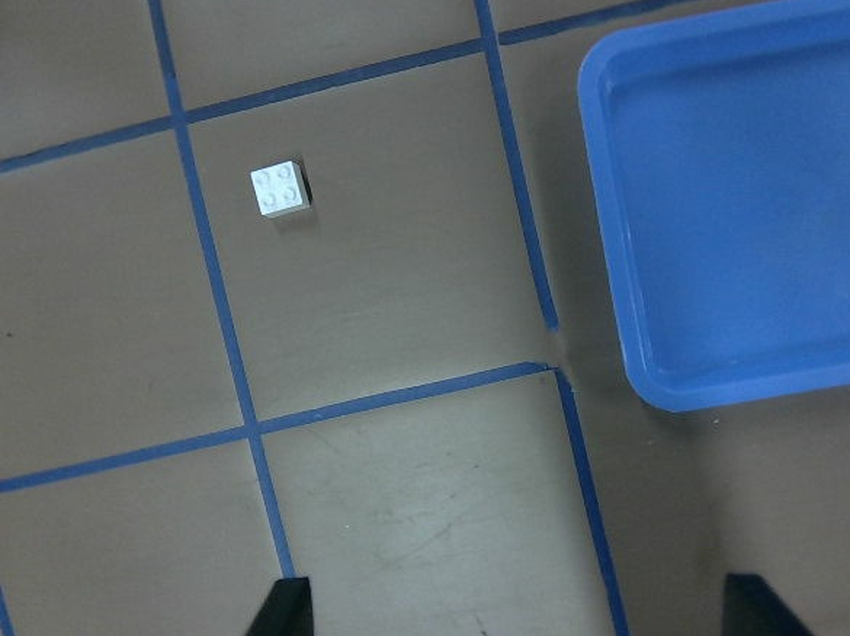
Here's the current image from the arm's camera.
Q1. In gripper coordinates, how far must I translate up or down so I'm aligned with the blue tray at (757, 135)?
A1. 6.6 inches up

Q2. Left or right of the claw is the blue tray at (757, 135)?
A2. Right

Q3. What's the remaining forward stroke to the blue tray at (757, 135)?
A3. 13.6 inches

